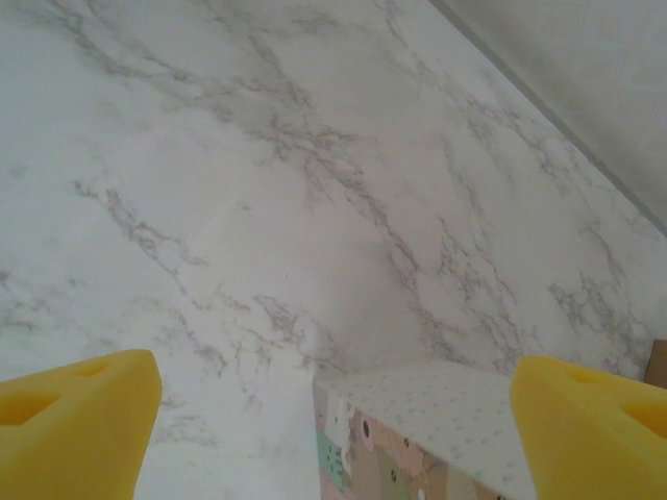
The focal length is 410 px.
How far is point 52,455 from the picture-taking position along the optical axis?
0.06 meters

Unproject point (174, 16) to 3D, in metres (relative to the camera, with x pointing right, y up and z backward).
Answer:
(-0.115, 0.171, -0.295)

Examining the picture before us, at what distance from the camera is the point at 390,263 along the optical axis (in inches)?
13.80

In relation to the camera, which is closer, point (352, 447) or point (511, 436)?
point (511, 436)

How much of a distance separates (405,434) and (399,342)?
0.16 meters

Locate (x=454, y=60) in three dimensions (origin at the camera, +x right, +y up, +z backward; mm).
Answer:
(123, 187, -402)

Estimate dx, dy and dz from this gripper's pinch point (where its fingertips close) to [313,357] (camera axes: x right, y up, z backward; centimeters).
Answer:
(-1.5, -5.4, -22.0)

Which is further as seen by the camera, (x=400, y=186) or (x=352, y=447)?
(x=400, y=186)

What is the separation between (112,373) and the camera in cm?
7.8

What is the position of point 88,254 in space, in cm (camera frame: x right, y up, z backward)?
(-15.7, -0.4, -26.0)

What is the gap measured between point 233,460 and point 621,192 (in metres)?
0.52

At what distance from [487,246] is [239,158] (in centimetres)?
24.9

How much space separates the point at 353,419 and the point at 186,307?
13.5cm

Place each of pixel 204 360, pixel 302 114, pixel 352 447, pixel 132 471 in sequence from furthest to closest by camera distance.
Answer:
pixel 302 114 > pixel 204 360 > pixel 352 447 > pixel 132 471

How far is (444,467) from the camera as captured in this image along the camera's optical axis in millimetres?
164

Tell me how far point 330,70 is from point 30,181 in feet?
0.78

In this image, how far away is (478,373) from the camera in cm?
27.9

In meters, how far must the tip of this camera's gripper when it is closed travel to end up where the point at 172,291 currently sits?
0.21

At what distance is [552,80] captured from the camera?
43.9cm

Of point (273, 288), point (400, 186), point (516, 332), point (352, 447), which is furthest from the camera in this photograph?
point (516, 332)

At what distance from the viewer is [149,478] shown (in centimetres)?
26.3

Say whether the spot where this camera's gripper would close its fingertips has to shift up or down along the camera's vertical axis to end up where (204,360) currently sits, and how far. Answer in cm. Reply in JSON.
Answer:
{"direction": "down", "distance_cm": 4.8}

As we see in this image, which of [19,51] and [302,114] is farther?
[302,114]

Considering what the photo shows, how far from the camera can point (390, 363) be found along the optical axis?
13.46 inches

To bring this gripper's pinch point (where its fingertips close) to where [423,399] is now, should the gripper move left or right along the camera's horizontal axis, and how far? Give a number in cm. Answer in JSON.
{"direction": "right", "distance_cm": 5.2}

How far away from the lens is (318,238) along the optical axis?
32.6cm

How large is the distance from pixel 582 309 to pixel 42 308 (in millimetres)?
497
